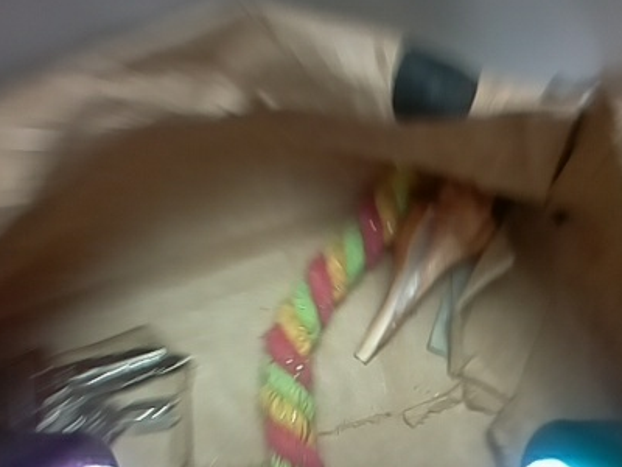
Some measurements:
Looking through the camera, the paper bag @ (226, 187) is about 0.18 metres away.
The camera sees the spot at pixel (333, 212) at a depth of 0.20 metres.
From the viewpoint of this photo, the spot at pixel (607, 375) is 0.19 metres away.
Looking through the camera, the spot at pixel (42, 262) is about 0.17 metres away.
